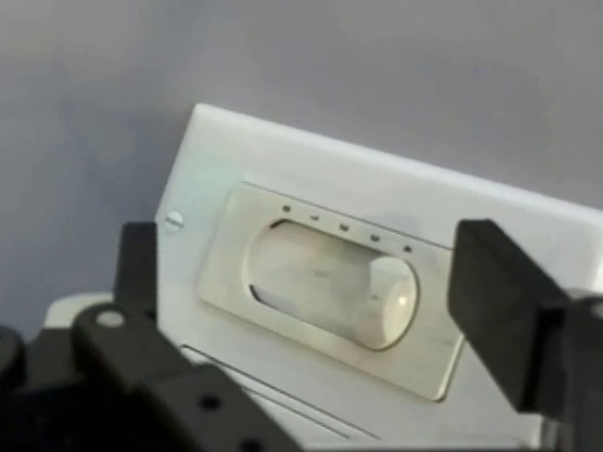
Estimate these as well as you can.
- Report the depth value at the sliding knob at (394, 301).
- 19.0 cm
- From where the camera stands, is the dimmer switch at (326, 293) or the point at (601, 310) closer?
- the point at (601, 310)
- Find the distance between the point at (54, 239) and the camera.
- 24.6 cm
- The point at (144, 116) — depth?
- 23.7 cm
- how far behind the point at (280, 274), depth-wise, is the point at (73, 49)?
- 4.3 cm
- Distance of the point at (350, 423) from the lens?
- 19.5 cm
